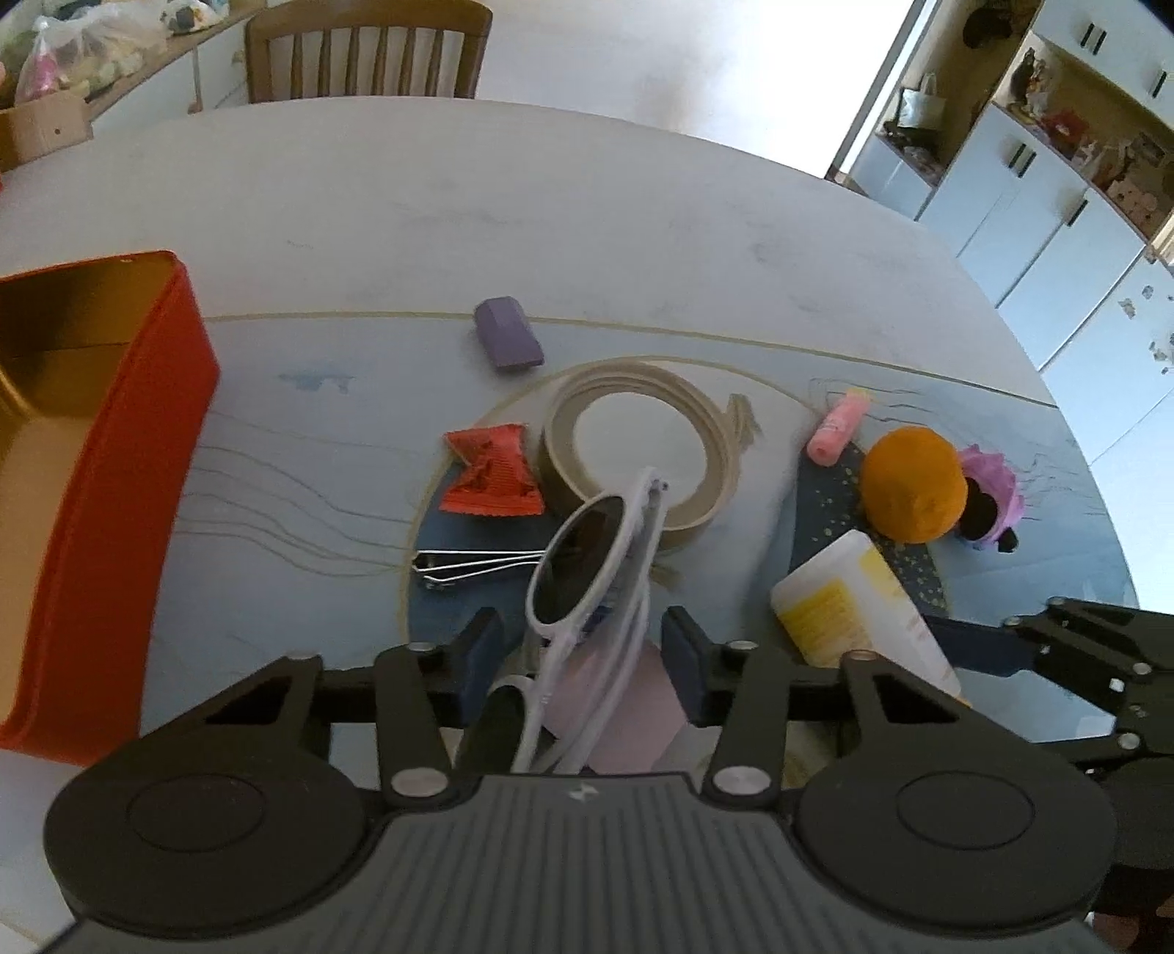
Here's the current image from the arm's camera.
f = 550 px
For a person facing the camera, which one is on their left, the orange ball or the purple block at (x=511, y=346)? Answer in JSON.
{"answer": "the orange ball"}
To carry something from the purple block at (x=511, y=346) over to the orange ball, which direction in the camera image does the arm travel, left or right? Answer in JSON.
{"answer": "right"}
